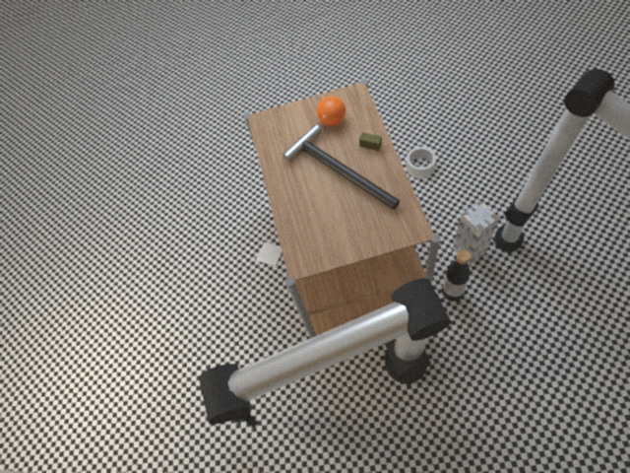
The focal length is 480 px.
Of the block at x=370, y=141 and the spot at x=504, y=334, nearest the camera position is the block at x=370, y=141.
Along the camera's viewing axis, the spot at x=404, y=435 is one hundred twenty centimetres out.
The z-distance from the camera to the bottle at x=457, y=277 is one hundred twenty-three centimetres.
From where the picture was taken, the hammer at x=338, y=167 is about one hundred eight centimetres away.
